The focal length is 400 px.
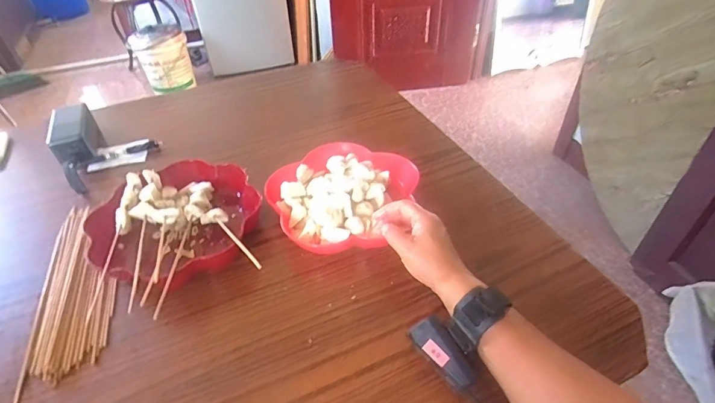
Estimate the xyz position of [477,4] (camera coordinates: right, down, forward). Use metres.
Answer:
(0.675, -1.105, 2.273)

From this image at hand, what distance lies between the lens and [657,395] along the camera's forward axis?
108.4 cm

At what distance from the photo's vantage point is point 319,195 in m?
0.55

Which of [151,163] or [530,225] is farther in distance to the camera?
[151,163]

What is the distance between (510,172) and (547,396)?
1.48 metres

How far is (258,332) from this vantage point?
0.43 m

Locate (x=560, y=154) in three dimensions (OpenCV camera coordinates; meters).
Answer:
(0.977, -0.225, 1.949)

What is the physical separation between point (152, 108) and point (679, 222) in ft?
5.91

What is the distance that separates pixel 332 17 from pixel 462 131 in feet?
3.02

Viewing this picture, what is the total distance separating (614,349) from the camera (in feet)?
1.34

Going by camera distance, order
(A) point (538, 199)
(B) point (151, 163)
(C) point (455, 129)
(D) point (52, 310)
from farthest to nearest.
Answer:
(C) point (455, 129), (A) point (538, 199), (B) point (151, 163), (D) point (52, 310)

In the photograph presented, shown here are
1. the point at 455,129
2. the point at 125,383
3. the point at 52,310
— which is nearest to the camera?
the point at 125,383

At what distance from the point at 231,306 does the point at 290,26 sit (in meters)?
2.54

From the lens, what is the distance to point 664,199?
1267 millimetres

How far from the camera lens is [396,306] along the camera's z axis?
1.483 ft

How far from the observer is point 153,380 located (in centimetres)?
39.9

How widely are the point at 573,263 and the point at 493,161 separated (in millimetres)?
1378

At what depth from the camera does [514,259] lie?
0.50m

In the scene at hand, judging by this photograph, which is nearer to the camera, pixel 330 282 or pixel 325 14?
pixel 330 282

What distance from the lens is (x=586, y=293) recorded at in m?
0.46

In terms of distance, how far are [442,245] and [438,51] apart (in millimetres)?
2227

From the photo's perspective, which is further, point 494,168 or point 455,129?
point 455,129

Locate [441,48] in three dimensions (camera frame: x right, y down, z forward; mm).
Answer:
(495, -899, 2381)
